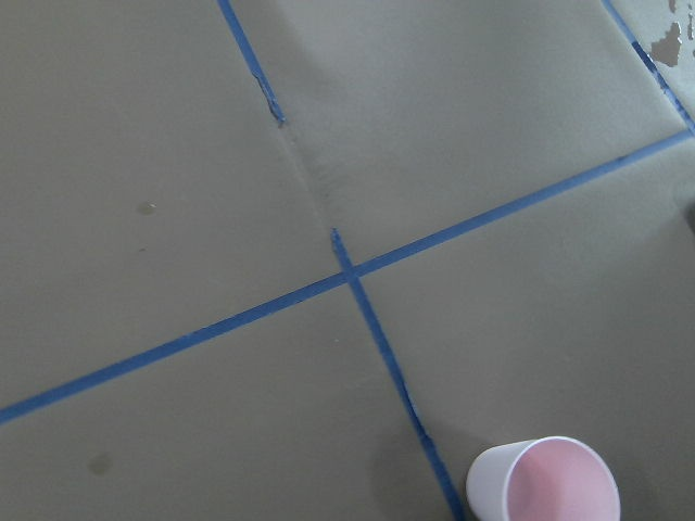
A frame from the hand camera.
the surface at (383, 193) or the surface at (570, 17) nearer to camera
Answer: The surface at (383, 193).
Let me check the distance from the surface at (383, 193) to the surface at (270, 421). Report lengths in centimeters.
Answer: About 20.9 cm.
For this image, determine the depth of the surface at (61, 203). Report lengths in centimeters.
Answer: About 39.1 cm.
